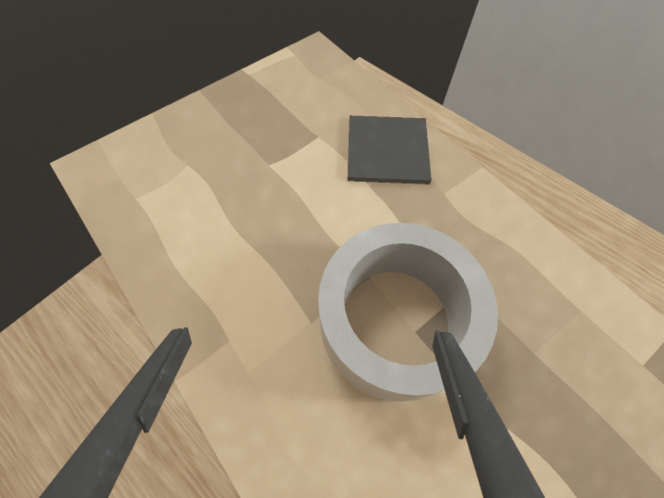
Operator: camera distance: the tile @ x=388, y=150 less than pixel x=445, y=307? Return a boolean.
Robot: False
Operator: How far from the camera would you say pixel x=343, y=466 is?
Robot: About 22.5cm
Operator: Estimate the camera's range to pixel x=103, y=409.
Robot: About 23.9cm
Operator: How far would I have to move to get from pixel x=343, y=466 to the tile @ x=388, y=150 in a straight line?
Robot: About 24.5cm
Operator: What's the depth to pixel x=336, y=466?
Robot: About 22.5cm
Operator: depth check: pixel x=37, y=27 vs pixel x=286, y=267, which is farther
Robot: Pixel x=37, y=27
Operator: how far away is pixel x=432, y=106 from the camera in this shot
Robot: About 36.0cm
